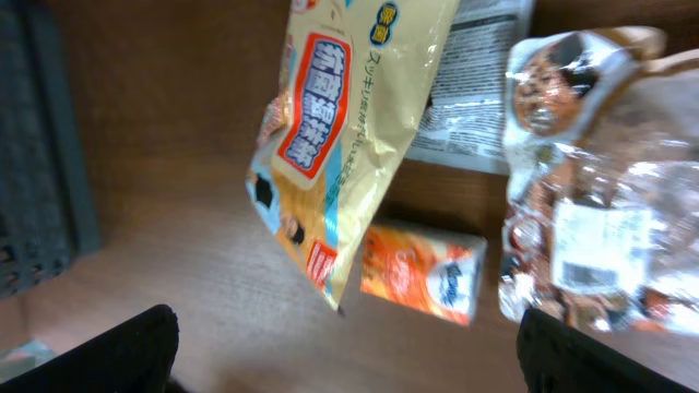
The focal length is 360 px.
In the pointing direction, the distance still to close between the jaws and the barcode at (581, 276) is 7.6 cm.
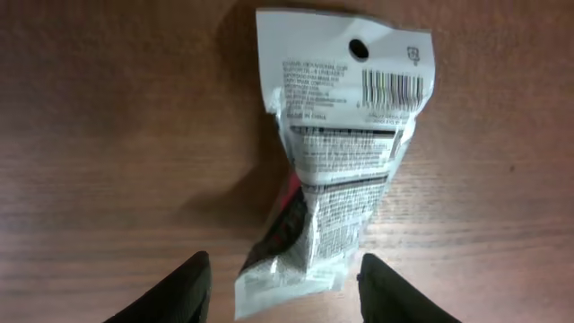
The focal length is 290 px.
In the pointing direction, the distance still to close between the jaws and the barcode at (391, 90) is 3.6 cm.
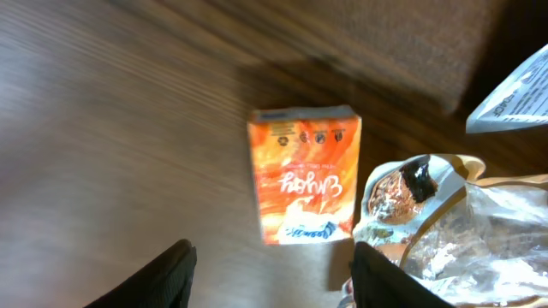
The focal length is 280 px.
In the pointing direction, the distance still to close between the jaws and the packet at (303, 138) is 4.6 cm.
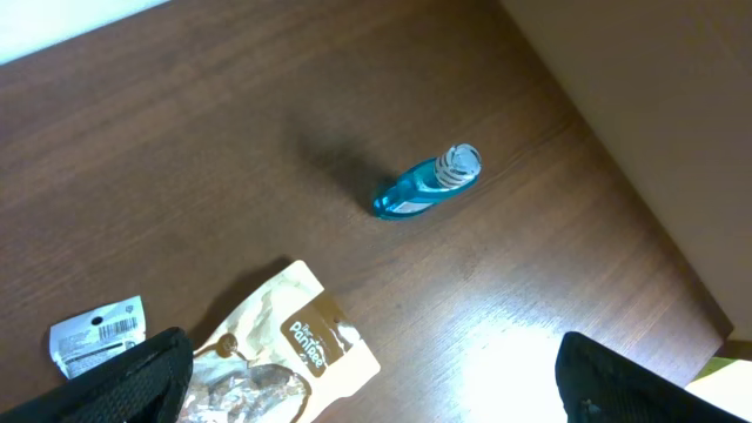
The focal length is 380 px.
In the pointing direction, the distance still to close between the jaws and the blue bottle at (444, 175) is 24.0 cm.
